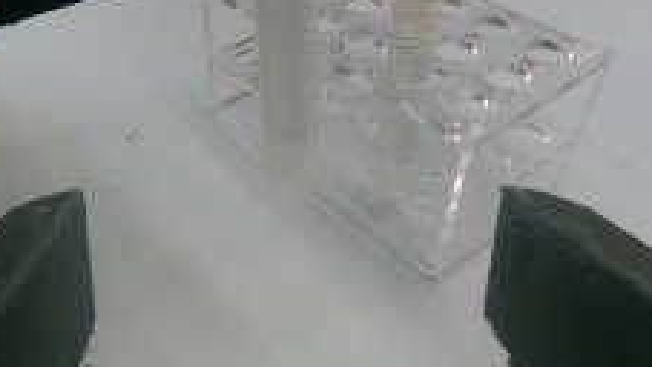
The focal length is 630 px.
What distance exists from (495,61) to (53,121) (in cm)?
22.1

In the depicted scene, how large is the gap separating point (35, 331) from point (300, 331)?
16.8cm

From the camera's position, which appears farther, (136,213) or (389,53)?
(136,213)

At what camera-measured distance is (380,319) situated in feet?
0.788

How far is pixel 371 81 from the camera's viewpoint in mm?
237

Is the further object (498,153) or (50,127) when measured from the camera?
(50,127)

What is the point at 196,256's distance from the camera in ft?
0.847

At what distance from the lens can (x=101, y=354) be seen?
22.1 cm

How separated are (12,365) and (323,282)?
190mm

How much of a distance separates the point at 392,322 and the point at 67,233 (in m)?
0.172

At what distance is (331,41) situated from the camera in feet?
0.812

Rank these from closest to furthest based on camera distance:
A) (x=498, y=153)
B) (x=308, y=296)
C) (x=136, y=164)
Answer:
(x=308, y=296) → (x=498, y=153) → (x=136, y=164)

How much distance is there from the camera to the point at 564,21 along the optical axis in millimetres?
406

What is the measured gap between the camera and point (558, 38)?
10.00 inches

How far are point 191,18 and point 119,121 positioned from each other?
0.112 metres

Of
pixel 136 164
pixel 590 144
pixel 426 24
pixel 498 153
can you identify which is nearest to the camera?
pixel 426 24

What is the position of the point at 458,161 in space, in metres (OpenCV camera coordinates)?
(0.043, -0.007, 0.217)

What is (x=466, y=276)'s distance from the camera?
257 mm

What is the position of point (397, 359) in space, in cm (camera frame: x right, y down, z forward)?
(2.6, 6.4, 22.7)

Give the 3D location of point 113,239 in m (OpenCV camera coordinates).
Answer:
(-0.093, 0.024, 0.263)

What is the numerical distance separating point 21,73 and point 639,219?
329mm

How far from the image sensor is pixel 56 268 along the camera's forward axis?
3.16 inches

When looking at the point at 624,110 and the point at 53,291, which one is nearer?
the point at 53,291
